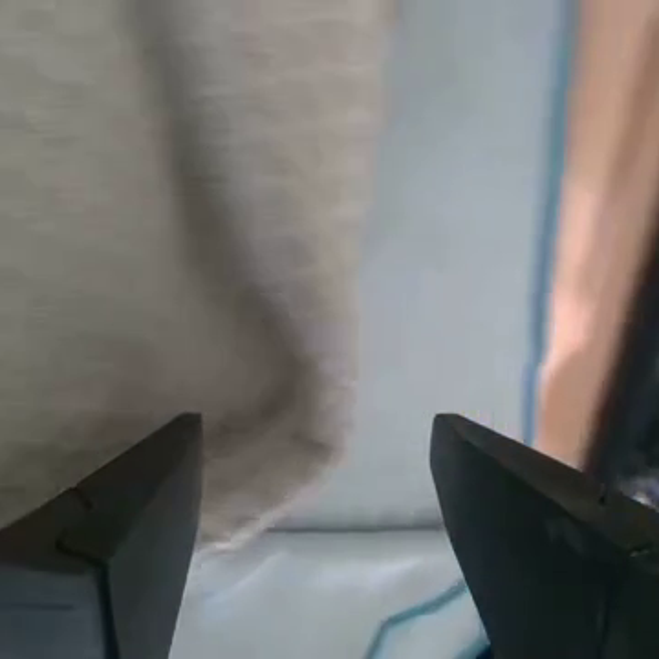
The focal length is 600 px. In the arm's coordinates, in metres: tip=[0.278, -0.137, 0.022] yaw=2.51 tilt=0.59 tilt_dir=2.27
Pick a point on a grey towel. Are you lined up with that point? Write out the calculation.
Grey towel: pixel (41, 238)
Spot straight below the gripper: (235, 360)
Error right in the image ≈ -0.036 m
Error up in the image ≈ 0.033 m
Image right, in the arm's axes = (cos(yaw), sin(yaw)) = (cos(2.51), sin(2.51)) = (-0.807, 0.590)
Image up, in the arm's axes = (-sin(yaw), cos(yaw)) = (-0.590, -0.807)
Move = error right × image right + error up × image up = -0.036 × (-0.807, 0.590) + 0.033 × (-0.590, -0.807) = (0.010, -0.048) m
Target = tip + move = (0.278, -0.137) + (0.010, -0.048) = (0.288, -0.185) m
Length of the move = √(0.010² + (-0.048)²) = 0.049 m
Lined up (within 0.02 m)? 0.049 ≥ 0.02, so no
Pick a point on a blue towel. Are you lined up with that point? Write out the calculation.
Blue towel: pixel (242, 238)
Spot straight below the gripper: (235, 360)
Error right in the image ≈ 0.002 m
Error up in the image ≈ 0.028 m
Image right, in the arm's axes = (cos(yaw), sin(yaw)) = (cos(2.51), sin(2.51)) = (-0.807, 0.590)
Image up, in the arm's axes = (-sin(yaw), cos(yaw)) = (-0.590, -0.807)
Move = error right × image right + error up × image up = 0.002 × (-0.807, 0.590) + 0.028 × (-0.590, -0.807) = (-0.018, -0.021) m
Target = tip + move = (0.278, -0.137) + (-0.018, -0.021) = (0.260, -0.158) m
Length of the move = √((-0.018)² + (-0.021)²) = 0.028 m
Lined up (within 0.02 m)? 0.028 ≥ 0.02, so no
